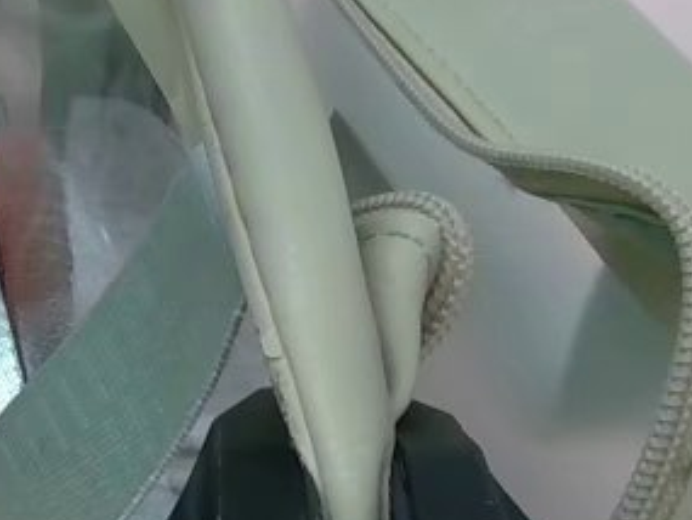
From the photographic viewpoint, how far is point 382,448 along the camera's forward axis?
0.244 feet

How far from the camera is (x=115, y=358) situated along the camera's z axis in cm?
10.8

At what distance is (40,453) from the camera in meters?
0.120

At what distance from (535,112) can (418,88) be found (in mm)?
14

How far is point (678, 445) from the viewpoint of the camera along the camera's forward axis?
85mm

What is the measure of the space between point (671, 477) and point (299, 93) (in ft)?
0.152

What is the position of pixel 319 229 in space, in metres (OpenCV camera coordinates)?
(-0.002, -0.002, 0.081)

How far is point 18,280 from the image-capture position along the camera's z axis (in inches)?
7.22

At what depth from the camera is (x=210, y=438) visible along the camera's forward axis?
3.03 inches

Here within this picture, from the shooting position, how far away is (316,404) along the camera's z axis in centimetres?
7.4

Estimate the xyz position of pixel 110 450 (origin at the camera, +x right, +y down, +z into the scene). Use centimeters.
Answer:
(-2.9, 2.4, 11.5)

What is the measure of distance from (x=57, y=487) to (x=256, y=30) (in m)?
0.067

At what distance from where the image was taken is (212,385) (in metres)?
0.097

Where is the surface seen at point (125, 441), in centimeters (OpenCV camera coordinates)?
(-2.7, 2.2, 11.3)

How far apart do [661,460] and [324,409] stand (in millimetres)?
31

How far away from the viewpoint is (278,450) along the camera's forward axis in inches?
2.92
